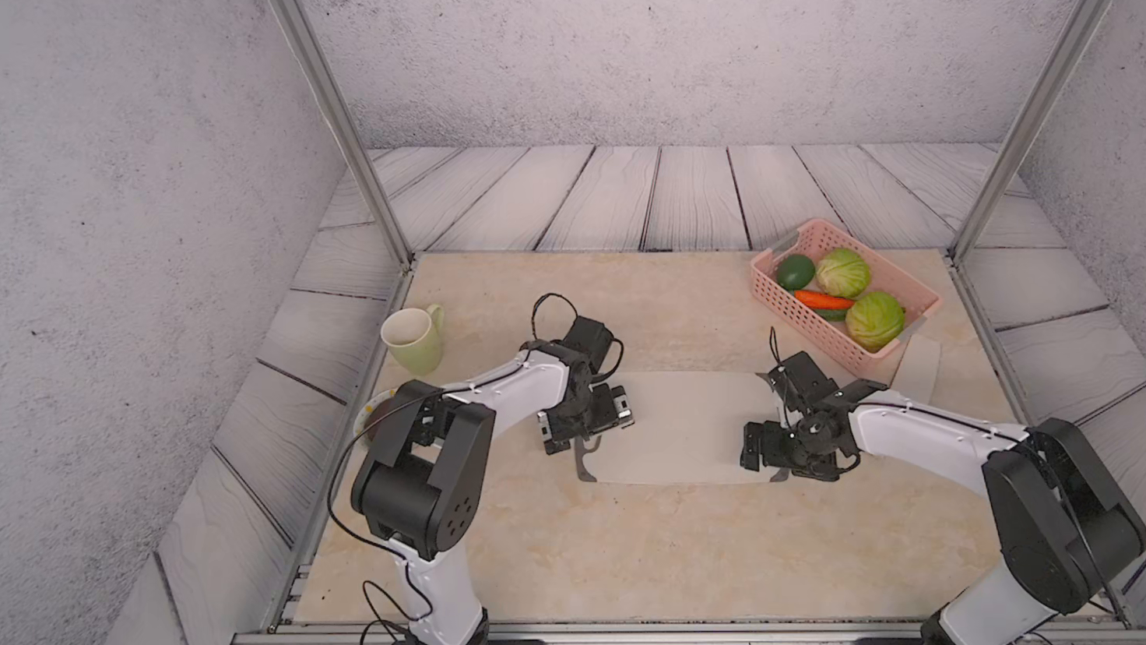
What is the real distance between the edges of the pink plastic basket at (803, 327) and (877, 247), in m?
0.232
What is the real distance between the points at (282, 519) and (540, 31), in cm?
84.0
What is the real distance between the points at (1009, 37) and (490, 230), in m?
0.989
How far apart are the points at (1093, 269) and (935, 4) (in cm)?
47.3
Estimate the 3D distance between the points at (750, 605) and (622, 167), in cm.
76.0
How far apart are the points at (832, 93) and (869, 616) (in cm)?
80.6
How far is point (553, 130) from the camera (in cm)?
105.9
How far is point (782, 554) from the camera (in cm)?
84.7
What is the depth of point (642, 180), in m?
1.136
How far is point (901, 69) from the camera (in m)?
0.973
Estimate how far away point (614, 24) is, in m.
0.918
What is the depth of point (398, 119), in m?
1.039
